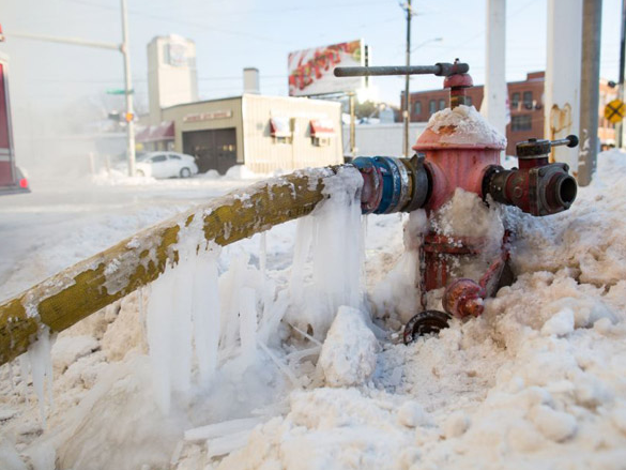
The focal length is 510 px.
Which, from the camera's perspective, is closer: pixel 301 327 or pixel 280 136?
pixel 301 327

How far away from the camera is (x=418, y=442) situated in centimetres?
148

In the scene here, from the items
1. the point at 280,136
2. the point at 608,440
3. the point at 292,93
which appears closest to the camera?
the point at 608,440

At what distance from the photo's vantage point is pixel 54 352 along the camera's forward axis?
9.46 feet

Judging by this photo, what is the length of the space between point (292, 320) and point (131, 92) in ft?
65.0

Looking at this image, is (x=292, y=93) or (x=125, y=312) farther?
(x=292, y=93)

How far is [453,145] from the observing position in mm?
2843

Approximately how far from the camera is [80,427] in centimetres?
210

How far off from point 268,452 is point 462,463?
62 centimetres

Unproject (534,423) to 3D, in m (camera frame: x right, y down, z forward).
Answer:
(0.58, 0.49, 1.33)

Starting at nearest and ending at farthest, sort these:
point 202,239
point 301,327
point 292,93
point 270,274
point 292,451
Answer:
point 292,451, point 202,239, point 301,327, point 270,274, point 292,93

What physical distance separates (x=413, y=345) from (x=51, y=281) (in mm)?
1663

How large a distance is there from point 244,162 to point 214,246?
23.1 meters

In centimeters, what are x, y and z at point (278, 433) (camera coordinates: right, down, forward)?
(-11, 65, 168)

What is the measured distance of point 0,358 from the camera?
1928mm

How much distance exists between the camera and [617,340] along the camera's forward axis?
166 cm

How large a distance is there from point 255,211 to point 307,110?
25947 millimetres

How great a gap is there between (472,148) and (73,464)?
7.96 ft

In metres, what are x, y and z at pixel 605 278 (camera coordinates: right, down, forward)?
(1.29, 0.19, 2.24)

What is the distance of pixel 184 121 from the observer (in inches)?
1095

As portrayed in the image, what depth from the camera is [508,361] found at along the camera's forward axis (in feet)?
6.65

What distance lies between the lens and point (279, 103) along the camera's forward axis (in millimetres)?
26137

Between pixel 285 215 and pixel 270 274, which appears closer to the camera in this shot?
pixel 285 215
